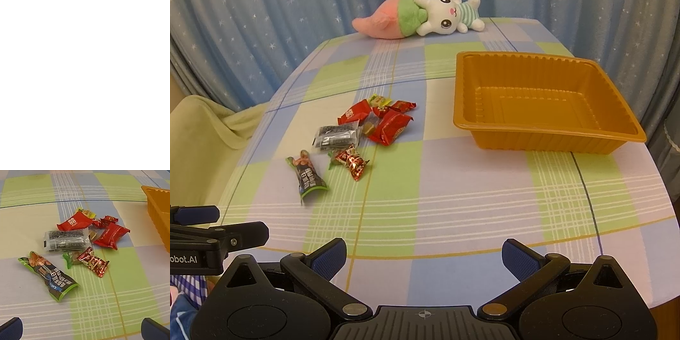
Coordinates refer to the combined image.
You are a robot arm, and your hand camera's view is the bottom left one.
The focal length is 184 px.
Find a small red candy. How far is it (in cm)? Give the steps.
Location: (93, 262)
Endpoints: (83, 252), (105, 270)
Span in the image = √((105 - 83)² + (270 - 252)²) = 28 px
Real span ≈ 5.1 cm
Depth = focal length × real span / span in the image = 184 × 5.1 / 28 = 33.5 cm
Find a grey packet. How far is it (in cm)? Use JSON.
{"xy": [66, 240], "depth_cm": 33.6}
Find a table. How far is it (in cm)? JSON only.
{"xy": [148, 286], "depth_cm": 32.2}
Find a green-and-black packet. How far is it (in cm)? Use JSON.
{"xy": [50, 275], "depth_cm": 29.4}
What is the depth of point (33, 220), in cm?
39.8
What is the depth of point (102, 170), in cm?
58.1
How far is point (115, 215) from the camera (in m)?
0.432
